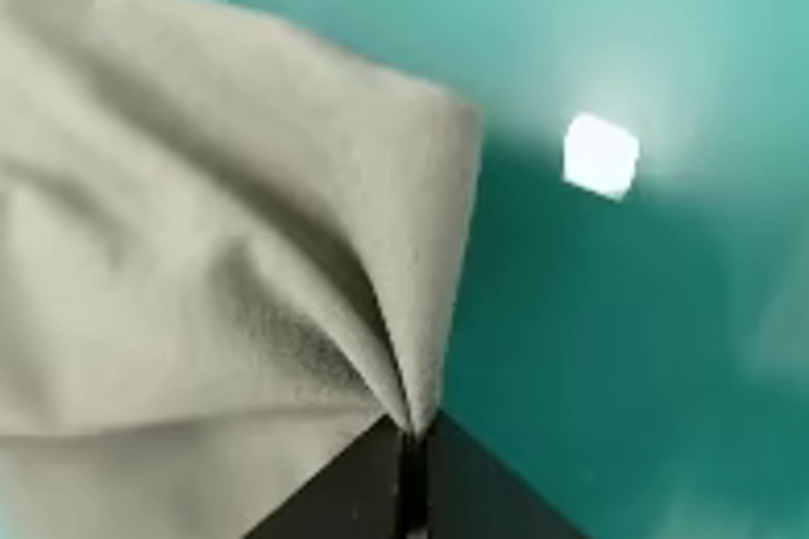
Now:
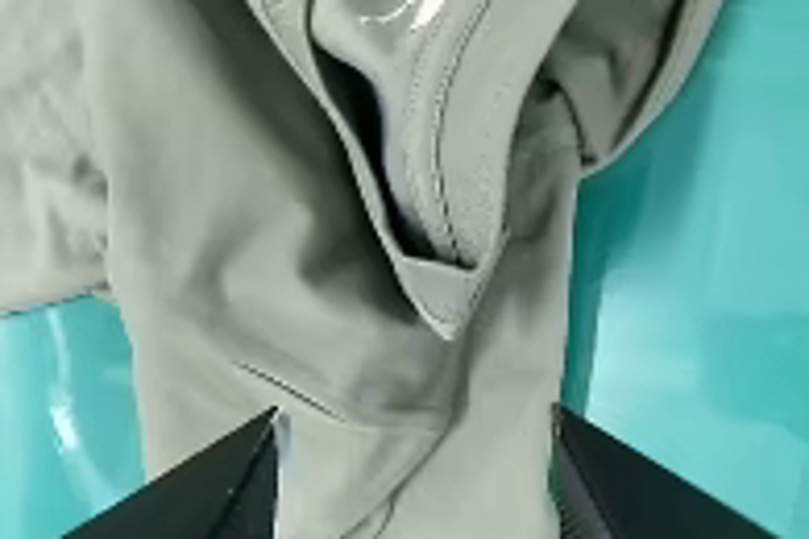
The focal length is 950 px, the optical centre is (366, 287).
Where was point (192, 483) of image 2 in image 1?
on the gripper
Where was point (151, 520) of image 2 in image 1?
on the gripper
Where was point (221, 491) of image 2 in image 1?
on the gripper
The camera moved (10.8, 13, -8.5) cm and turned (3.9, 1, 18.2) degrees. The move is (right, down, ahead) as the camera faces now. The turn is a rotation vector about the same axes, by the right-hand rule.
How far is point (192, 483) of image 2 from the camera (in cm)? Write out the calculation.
In image 1: it moves with the camera, so can't triangulate
Estimated depth ≈ 13.2 cm
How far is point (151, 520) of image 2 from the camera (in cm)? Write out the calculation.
In image 1: it moves with the camera, so can't triangulate
Estimated depth ≈ 12.0 cm
